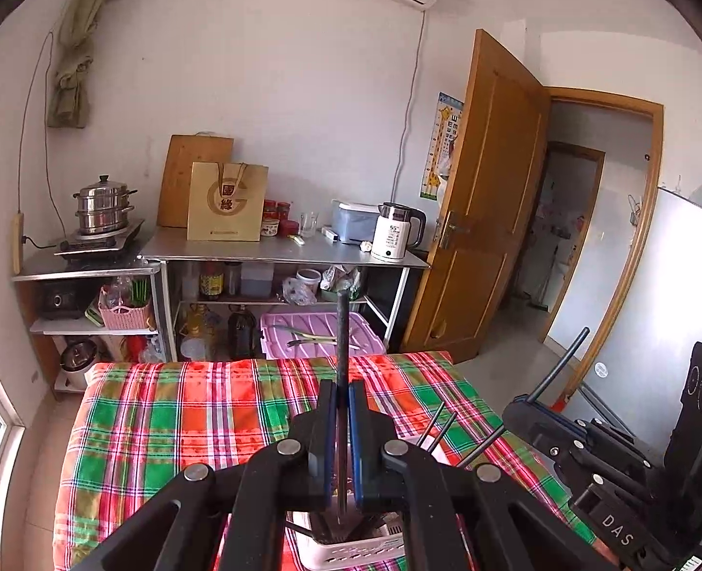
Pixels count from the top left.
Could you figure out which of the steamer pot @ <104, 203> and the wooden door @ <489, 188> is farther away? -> The wooden door.
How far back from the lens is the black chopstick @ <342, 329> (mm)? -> Approximately 122 mm.
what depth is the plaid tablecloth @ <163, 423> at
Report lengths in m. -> Approximately 0.353 m.
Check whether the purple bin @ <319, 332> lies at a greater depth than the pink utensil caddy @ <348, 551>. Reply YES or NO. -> YES.
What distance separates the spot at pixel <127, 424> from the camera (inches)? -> Approximately 12.7 in.
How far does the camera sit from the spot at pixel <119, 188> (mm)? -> Approximately 867 mm.
